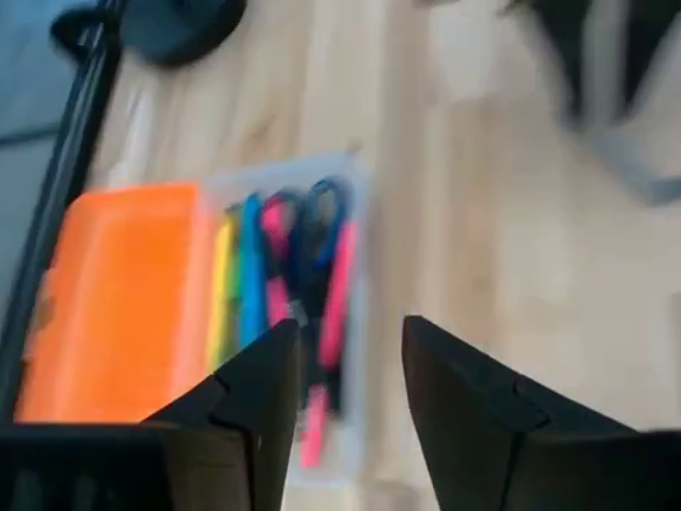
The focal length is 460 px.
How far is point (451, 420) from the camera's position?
79mm

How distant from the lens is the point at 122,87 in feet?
1.62

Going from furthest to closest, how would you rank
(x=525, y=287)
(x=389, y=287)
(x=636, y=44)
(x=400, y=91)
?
(x=400, y=91), (x=389, y=287), (x=525, y=287), (x=636, y=44)

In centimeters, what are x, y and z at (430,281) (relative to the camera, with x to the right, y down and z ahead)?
(5.8, 1.7, 30.3)

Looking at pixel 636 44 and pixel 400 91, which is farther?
pixel 400 91

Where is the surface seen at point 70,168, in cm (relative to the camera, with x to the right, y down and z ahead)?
(-28.2, -9.1, 46.1)

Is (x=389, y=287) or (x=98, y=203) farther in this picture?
(x=98, y=203)

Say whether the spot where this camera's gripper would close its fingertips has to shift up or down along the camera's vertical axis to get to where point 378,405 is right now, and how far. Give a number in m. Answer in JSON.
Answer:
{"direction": "down", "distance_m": 0.074}

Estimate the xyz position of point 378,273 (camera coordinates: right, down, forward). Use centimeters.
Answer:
(2.5, 1.2, 31.8)

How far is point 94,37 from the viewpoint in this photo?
1.698 feet

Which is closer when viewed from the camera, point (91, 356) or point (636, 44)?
point (636, 44)

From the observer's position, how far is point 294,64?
409 mm

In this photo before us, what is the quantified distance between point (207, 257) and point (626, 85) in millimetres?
281

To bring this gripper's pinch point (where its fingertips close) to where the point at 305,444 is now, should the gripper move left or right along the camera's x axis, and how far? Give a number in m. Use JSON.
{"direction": "left", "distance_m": 0.026}

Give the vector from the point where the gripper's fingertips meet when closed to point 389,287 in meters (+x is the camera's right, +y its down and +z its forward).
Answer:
(0.029, 0.001, 0.202)

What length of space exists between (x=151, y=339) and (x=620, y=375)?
1.059 ft

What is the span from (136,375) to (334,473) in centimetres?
17.9

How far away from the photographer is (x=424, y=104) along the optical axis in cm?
34.7

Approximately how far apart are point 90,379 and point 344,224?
0.25 meters

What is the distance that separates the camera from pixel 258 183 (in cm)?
35.3

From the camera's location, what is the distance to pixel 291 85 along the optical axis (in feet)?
1.32

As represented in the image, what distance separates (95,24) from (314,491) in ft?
1.79

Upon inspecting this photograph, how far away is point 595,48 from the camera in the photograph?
239 mm

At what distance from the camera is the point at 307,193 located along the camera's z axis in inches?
13.22

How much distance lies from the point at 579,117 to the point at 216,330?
0.28 m

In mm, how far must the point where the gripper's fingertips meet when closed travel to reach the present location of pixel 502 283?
201

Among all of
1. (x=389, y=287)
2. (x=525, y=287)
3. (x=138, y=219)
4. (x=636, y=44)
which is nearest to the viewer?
(x=636, y=44)
